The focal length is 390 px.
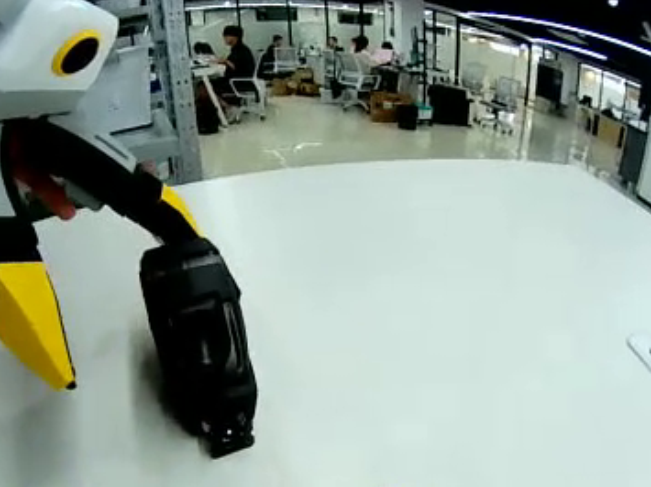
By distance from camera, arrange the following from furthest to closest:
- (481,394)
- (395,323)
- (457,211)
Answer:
(457,211) > (395,323) > (481,394)

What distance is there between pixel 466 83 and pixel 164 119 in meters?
5.350

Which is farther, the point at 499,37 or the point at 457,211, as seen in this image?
the point at 499,37

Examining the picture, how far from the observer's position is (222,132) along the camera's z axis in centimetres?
389.2

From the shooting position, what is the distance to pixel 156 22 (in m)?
1.176

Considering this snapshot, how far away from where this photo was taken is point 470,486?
0.165 meters

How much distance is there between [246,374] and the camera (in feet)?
0.577

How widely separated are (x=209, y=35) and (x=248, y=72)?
1.617 meters

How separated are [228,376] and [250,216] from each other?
0.263 meters

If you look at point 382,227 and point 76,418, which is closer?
point 76,418

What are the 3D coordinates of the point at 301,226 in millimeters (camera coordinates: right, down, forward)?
(-24, -18, 399)

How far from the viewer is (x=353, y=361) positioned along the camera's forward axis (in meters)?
0.239

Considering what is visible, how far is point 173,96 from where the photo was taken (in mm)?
840

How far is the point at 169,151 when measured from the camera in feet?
2.896

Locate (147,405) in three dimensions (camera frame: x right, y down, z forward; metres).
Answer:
(-0.101, 0.093, 0.192)

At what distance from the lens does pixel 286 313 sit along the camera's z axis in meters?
0.275

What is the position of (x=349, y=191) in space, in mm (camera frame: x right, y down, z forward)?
(32, -67, 493)

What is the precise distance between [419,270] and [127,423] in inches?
10.38

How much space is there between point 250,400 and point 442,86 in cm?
495.1

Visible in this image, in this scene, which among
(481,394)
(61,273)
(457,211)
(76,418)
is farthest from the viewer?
(457,211)

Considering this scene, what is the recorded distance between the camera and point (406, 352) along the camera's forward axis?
25.0cm

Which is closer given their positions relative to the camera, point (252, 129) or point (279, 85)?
point (252, 129)

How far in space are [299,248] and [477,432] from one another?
0.740 feet
